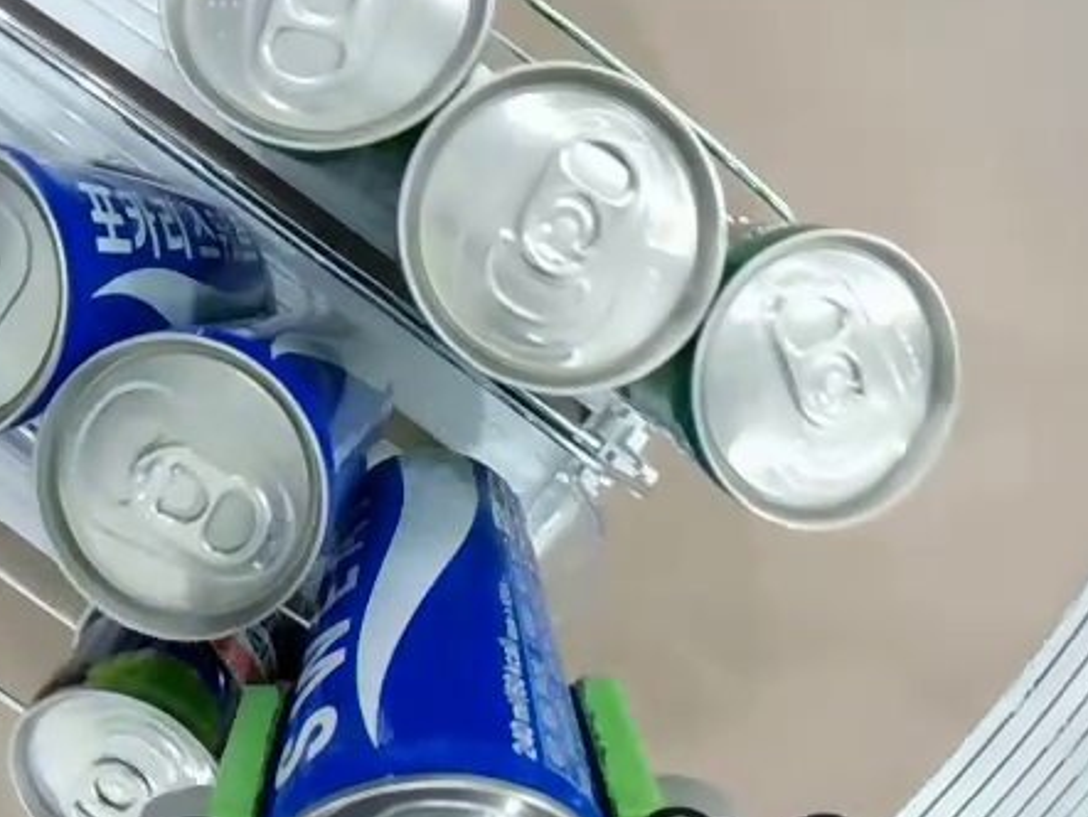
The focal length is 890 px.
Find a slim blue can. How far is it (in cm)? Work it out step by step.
Location: (407, 663)
Endpoints: (283, 721), (581, 734)
Span in pixels = sqrt((581 - 283)^2 + (734 - 721)^2) = 298 px
Real span ≈ 4.4 cm
Distance from the camera = focal length * real span / span in pixels = 890 * 4.4 / 298 = 13.1 cm
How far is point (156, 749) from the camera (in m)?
0.175
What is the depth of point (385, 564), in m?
0.159
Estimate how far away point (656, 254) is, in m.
0.136
